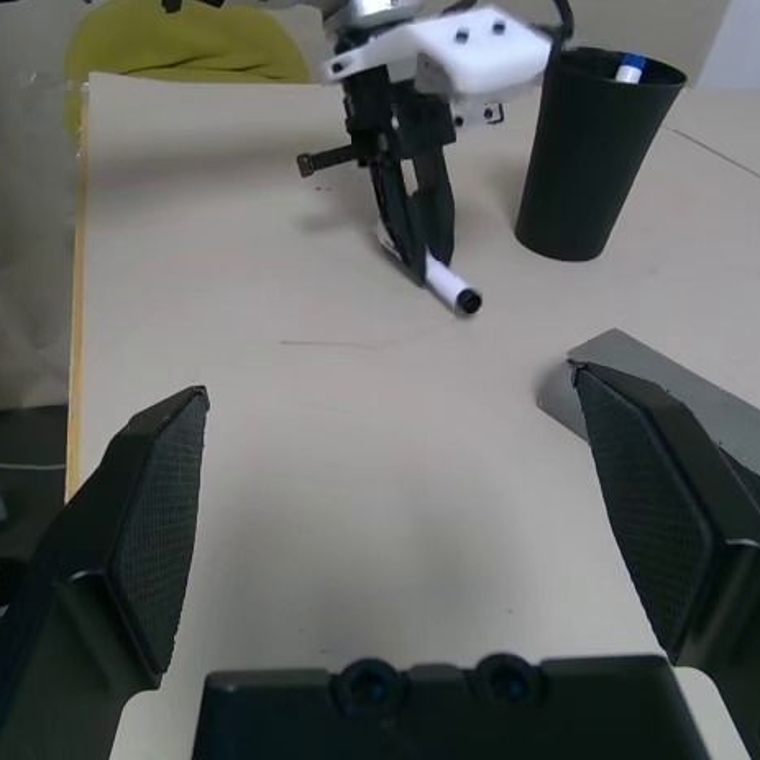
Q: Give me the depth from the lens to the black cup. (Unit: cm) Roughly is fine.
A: 37 centimetres
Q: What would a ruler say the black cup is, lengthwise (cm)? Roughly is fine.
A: 12 centimetres
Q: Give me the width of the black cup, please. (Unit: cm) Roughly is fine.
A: 7 centimetres
